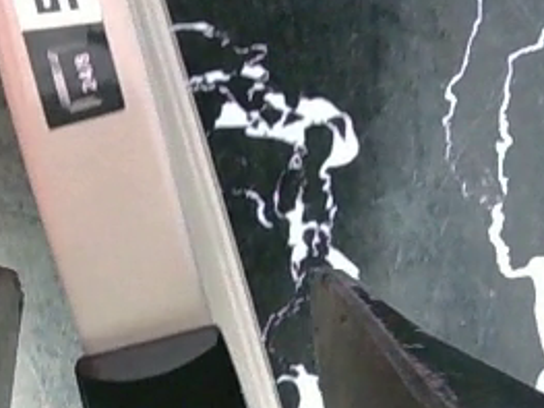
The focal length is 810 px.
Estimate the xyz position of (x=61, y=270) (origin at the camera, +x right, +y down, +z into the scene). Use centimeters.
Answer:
(-3.5, 1.1, 13.1)

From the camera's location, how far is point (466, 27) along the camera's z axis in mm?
175

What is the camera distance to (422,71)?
0.177 metres

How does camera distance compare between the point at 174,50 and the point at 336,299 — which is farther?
the point at 174,50

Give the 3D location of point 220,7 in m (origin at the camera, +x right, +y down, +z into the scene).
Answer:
(-0.011, -0.041, 0.167)

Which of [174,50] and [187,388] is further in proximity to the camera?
[174,50]

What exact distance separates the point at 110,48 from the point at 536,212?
0.358 feet

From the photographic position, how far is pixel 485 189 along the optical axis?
0.614 ft

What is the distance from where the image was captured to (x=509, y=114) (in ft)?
0.598

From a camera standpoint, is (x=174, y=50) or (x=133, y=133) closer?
(x=133, y=133)

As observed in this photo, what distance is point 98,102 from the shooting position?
0.128m

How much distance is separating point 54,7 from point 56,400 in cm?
10.3

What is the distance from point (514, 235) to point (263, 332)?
6.1 cm

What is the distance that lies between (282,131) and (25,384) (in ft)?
0.279

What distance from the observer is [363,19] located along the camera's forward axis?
0.172 metres

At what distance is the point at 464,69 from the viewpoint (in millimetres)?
178

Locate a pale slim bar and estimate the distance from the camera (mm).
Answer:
(98, 158), 129 mm

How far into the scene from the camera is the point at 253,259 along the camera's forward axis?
18.5 centimetres
